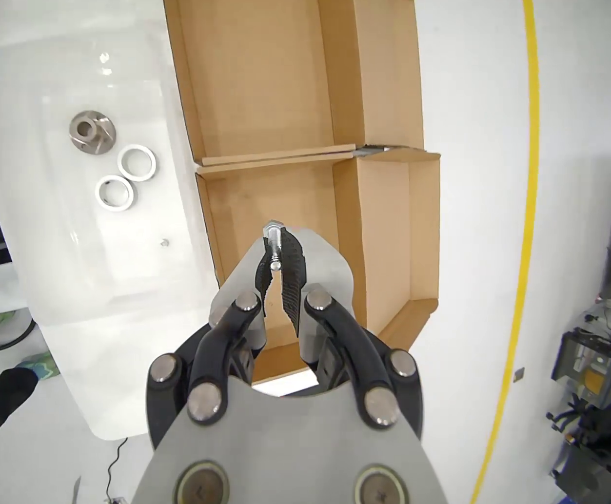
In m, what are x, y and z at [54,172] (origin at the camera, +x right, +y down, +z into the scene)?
(-0.339, -0.106, 0.282)

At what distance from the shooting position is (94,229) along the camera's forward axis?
31.2 centimetres

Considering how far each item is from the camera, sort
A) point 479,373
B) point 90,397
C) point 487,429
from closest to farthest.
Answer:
point 90,397 < point 479,373 < point 487,429

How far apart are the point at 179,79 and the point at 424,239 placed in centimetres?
50.6

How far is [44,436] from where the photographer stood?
1.01 meters

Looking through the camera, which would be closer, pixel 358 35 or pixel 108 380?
pixel 358 35

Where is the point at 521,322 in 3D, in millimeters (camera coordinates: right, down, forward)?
(1606, 530, 1729)

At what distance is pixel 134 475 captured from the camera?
1.18 metres

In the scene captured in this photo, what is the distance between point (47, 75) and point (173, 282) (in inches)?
12.65

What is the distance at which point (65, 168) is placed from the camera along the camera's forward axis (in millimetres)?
285

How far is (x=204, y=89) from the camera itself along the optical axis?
1.006ft

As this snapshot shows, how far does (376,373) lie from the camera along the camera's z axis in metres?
0.07

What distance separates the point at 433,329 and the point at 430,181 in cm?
133.8

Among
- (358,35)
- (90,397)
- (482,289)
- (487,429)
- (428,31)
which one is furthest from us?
(487,429)

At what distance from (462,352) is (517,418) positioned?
1.27 meters

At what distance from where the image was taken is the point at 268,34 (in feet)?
1.02

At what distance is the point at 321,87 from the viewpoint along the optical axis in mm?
350

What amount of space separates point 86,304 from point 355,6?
56.7 centimetres

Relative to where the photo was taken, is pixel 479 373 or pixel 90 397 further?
pixel 479 373

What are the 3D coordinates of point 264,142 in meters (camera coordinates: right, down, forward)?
(-0.065, -0.164, 0.343)

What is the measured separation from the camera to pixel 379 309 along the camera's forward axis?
16.38 inches

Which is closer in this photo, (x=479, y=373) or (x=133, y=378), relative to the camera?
(x=133, y=378)

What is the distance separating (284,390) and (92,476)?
1.60m
